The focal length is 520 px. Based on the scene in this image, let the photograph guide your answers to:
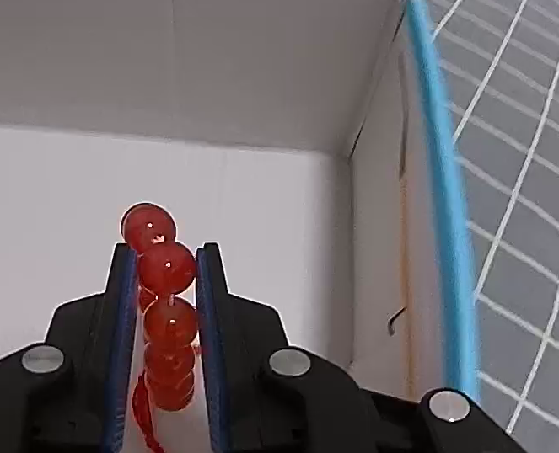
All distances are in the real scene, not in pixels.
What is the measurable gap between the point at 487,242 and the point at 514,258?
19 millimetres

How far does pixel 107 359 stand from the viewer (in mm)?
79

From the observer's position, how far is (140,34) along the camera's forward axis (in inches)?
8.05

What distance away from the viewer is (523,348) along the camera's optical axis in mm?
249

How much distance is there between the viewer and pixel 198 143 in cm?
27.7

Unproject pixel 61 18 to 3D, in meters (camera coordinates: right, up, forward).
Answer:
(-0.091, 0.087, 0.194)

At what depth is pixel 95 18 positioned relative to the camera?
19.4 centimetres

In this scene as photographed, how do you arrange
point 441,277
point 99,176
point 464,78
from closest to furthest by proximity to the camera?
point 441,277
point 99,176
point 464,78

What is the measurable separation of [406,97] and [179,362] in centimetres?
11.9

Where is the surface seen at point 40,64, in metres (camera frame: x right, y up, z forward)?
(-0.113, 0.076, 0.220)

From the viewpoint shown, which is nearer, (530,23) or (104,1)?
(104,1)

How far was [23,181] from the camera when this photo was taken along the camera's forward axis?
0.835 ft

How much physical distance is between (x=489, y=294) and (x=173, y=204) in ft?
0.570

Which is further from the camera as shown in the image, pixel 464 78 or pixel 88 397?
pixel 464 78

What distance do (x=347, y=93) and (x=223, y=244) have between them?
9.4cm

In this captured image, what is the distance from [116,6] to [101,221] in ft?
0.361

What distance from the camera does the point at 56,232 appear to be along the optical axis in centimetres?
24.6

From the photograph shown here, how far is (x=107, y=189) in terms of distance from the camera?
0.851 ft

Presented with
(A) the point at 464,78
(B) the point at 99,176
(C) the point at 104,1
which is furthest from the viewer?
(A) the point at 464,78

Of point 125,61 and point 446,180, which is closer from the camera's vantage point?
point 446,180

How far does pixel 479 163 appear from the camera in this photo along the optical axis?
0.989 ft

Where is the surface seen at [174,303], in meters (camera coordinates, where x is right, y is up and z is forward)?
(-0.024, -0.019, 0.121)
